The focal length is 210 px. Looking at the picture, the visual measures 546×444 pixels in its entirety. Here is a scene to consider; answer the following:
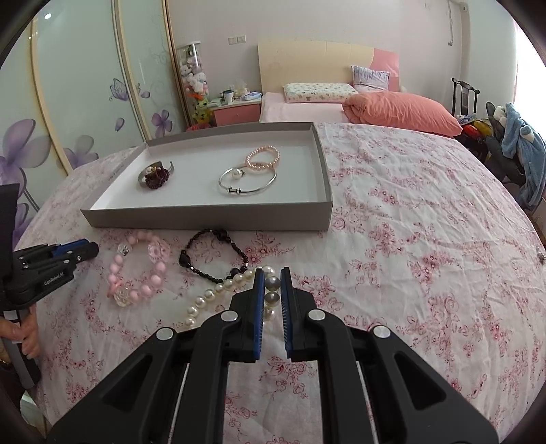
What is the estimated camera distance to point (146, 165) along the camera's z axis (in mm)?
332

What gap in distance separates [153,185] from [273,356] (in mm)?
265

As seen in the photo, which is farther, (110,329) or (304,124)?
(304,124)

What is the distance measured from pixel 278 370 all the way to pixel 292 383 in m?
0.013

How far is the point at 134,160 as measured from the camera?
0.323 meters

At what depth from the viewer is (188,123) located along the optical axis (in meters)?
2.076

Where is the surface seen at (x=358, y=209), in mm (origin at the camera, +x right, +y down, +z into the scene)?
(89, -13, 208)

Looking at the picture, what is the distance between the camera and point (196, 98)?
5.763 feet

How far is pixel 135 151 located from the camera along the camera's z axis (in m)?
0.323

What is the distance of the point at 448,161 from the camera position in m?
0.279

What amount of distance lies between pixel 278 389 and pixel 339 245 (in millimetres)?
127

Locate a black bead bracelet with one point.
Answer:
(201, 265)

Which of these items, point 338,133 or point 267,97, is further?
point 267,97

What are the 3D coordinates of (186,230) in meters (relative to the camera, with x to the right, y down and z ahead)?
(-0.087, 0.008, 0.202)

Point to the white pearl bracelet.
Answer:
(218, 293)

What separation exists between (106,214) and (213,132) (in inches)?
8.70

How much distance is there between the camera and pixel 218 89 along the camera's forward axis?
6.105 feet

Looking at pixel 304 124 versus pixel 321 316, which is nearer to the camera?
pixel 321 316

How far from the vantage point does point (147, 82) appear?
1.238 metres
